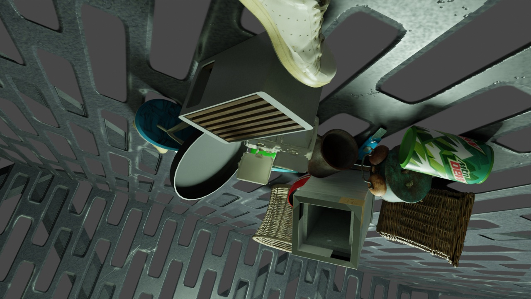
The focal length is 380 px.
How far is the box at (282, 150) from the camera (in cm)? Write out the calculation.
Edge pixels: (237, 170), (315, 142)
True size ≈ 16.4 cm
Apparent size = √((315 - 237)² + (170 - 142)²) = 83 px
Depth = focal length × true size / apparent size = 380 × 16.4 / 83 = 75.1 cm
